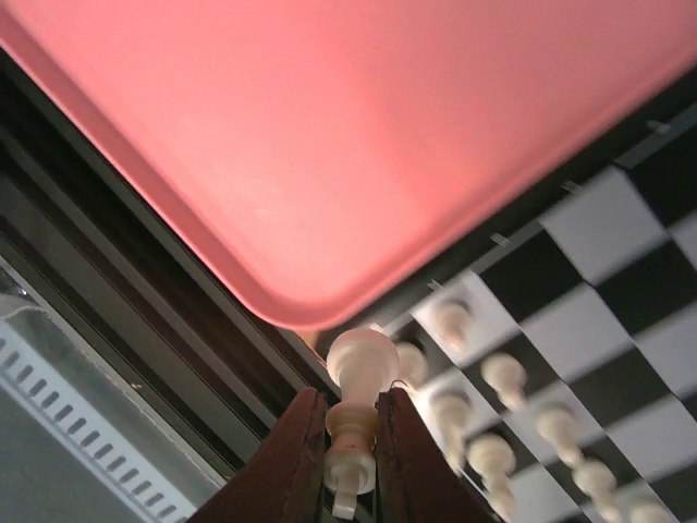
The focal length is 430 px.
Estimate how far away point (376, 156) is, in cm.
17.7
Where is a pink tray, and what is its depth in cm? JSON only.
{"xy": [318, 142], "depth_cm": 17.9}
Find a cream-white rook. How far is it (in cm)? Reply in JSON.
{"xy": [362, 359], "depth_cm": 11.4}
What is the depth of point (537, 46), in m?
0.16
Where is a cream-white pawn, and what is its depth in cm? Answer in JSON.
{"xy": [504, 375], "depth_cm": 17.3}
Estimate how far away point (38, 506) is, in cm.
27.8
